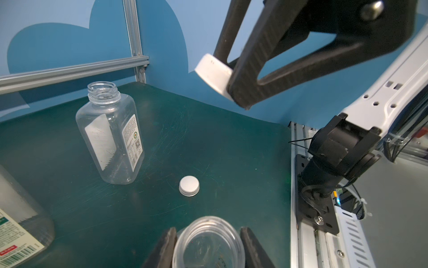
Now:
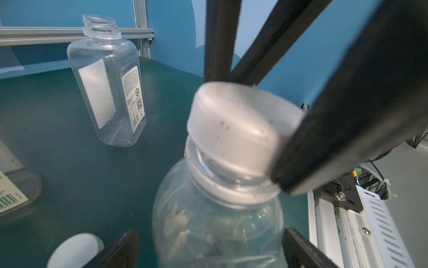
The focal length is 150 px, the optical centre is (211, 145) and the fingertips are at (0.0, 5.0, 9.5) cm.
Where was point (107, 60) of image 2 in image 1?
[110, 122]
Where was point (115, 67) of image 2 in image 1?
[117, 126]
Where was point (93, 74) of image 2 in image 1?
[97, 132]
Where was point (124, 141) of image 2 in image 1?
[124, 179]
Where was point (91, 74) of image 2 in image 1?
[96, 133]
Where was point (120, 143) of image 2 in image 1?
[120, 181]
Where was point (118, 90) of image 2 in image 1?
[119, 143]
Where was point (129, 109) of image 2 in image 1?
[129, 153]
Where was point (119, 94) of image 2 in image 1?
[120, 145]
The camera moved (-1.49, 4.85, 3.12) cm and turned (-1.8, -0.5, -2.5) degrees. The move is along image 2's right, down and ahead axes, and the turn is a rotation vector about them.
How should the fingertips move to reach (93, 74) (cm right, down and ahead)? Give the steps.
Same point in image 1: (97, 132)
Lens distortion: small
Without the rotation = (97, 132) rotated by (1.8, 0.5, 2.5) degrees = (99, 122)
Disparity in y = 122 - 74 = 48 px
Pixels from centre = 122 - 145 = -23 px
Depth = (focal length × move down - pixels from centre × move ahead) / disparity = (150 × 4.85 - (-23) × 3.12) / 48 = (727.5 - (-71.76)) / 48 = 799.26 / 48 = 16.7 cm
Right of the camera ≈ -13.1 cm
Down from the camera ≈ -7.5 cm
Offset = (right, down, depth) - fingertips = (-13.1, -7.5, 16.7) - (0.0, 5.0, 9.5) = (-13.1, -12.5, 7.2) cm
Between the fingers? no
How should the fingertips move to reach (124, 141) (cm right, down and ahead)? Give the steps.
Same point in image 1: (124, 179)
Lens distortion: small, but non-square pixels can throw off triangulation
Depth by eye ≈ 24.2 cm
Right of the camera = (x - centre x) × depth / focal length = (124 - 211) × 24.2 / 150 = -14.0 cm
Down from the camera = (y - centre y) × depth / focal length = (141 - 145) × 24.2 / 150 = -0.6 cm
Offset = (right, down, depth) - fingertips = (-14.0, -0.6, 24.2) - (0.0, 5.0, 9.5) = (-14.0, -5.6, 14.7) cm
Between the fingers? no
